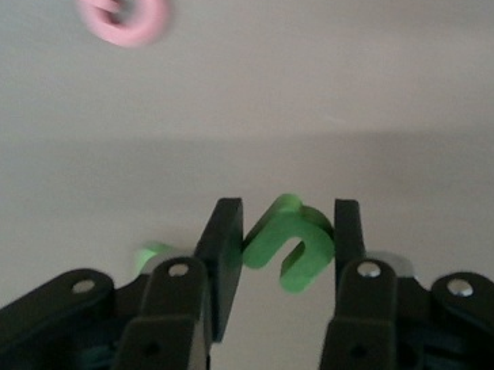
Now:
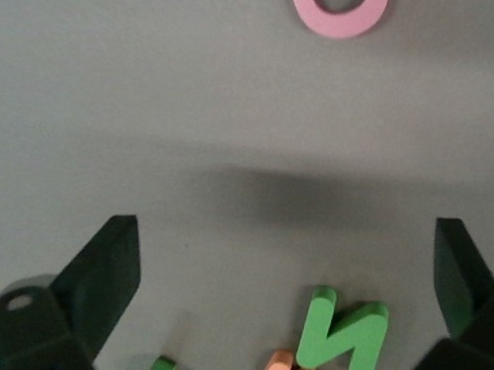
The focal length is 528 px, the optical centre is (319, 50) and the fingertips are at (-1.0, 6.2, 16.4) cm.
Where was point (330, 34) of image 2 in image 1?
[124, 43]
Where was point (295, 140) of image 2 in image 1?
[116, 128]
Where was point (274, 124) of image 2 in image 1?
[98, 117]
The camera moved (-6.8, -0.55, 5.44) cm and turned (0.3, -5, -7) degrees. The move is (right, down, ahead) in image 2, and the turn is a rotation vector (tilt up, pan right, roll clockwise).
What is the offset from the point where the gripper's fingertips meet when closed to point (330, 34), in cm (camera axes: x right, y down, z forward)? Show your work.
Same point in image 1: (124, 43)
Lens distortion: small
With the camera's turn undone = (124, 43) rotated by (-0.3, 5, 7) degrees = (177, 26)
Disparity in x = 177 - 330 = -153 px
Pixels from centre = 177 - 319 = -142 px
Depth = (focal length * move right - pixels from centre * move ahead) / disparity = (528 * (-6.8) - (-142) * 5.44) / (-153) = (-3590.4 - (-772.48)) / (-153) = -2817.92 / (-153) = 18.4 cm
Right of the camera = (x - centre x) * depth / focal length = (330 - 319) * 18.4 / 528 = 0.4 cm
Down from the camera = (y - centre y) * depth / focal length = (34 - 50) * 18.4 / 528 = -0.6 cm
Offset = (right, down, depth) - fingertips = (0.4, -0.6, 18.4) - (-1.0, 6.2, 16.4) = (1.4, -6.8, 2.0) cm
Would the fingertips close on that exact spot? no
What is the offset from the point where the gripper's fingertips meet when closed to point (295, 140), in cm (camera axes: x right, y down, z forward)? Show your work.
Same point in image 1: (116, 128)
Lens distortion: small
With the camera's turn undone = (116, 128) rotated by (-0.3, 5, 7) degrees = (159, 107)
Disparity in x = 159 - 295 = -136 px
Pixels from centre = 159 - 319 = -160 px
Depth = (focal length * move right - pixels from centre * move ahead) / disparity = (528 * (-6.8) - (-160) * 5.44) / (-136) = (-3590.4 - (-870.4)) / (-136) = -2720 / (-136) = 20.0 cm
Right of the camera = (x - centre x) * depth / focal length = (295 - 319) * 20.0 / 528 = -0.9 cm
Down from the camera = (y - centre y) * depth / focal length = (140 - 50) * 20.0 / 528 = 3.4 cm
Offset = (right, down, depth) - fingertips = (-0.9, 3.4, 20.0) - (-1.0, 6.2, 16.4) = (0.1, -2.8, 3.6) cm
Would the fingertips close on that exact spot? no
